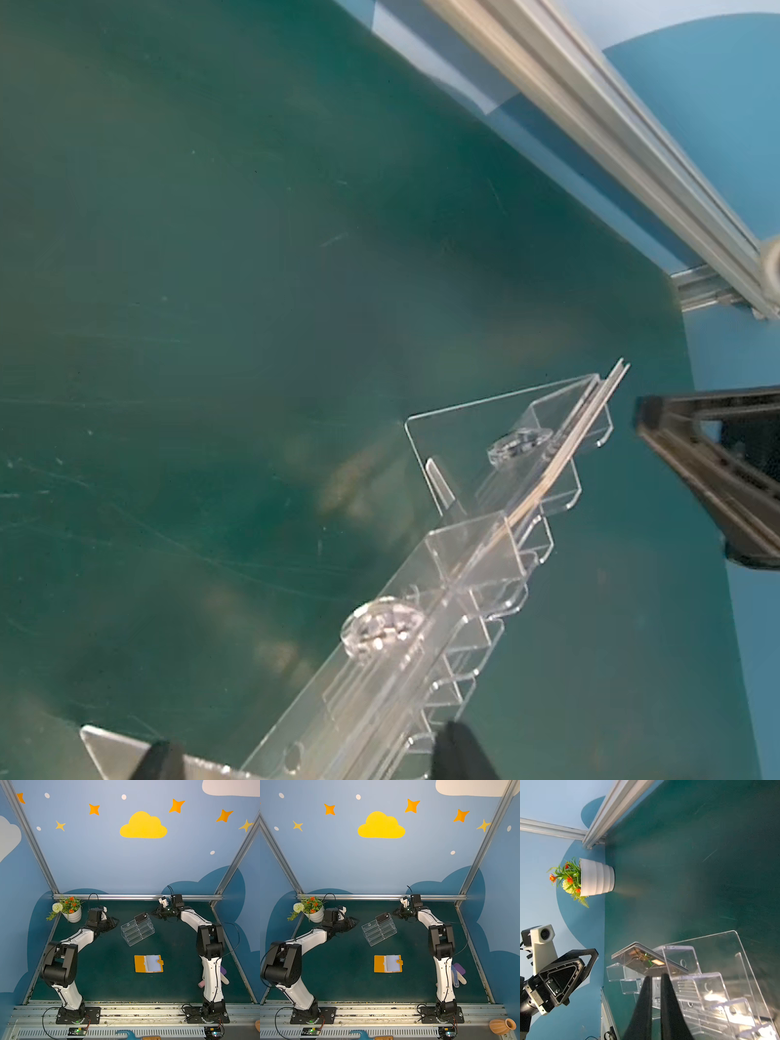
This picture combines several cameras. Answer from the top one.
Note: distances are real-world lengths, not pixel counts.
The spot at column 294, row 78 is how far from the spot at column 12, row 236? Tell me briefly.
17.5 centimetres
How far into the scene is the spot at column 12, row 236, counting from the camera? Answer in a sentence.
The depth is 19.3 centimetres.
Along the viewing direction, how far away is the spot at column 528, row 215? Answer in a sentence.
The depth is 50.4 centimetres.
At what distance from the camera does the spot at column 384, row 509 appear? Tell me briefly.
Roughly 31.0 centimetres from the viewpoint.
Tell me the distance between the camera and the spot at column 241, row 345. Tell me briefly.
26.0 centimetres.
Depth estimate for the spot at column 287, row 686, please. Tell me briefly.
About 24.6 centimetres from the camera.
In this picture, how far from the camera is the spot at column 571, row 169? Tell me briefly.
About 54.9 centimetres.
